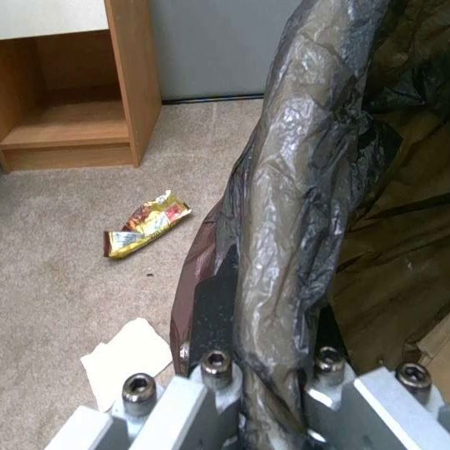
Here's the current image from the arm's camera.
The true width of the wrapper seen at (155,217) is 73 mm.
Measured along its longest side, the wrapper seen at (155,217) is about 184 mm.
The camera sees the wrapper seen at (155,217) at a depth of 856 mm.
